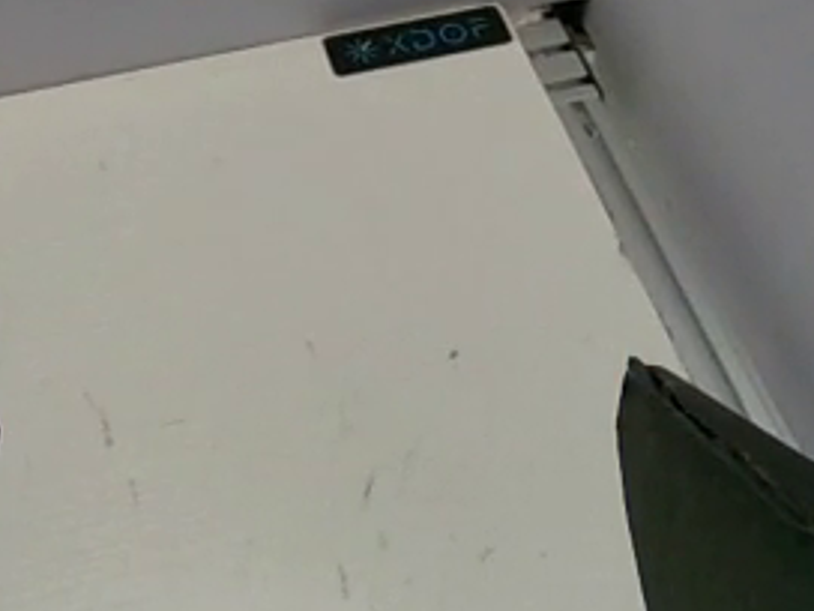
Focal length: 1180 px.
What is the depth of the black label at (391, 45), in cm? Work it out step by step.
Real span ≈ 10.7 cm
Edges: (330, 57), (503, 23)
Apparent span = √((503 - 330)² + (57 - 23)²) = 176 px
Depth = focal length · real span / apparent span = 1180 · 10.7 / 176 = 71.7 cm
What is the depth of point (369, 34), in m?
0.70
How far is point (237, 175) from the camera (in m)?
0.64
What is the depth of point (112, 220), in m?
0.62
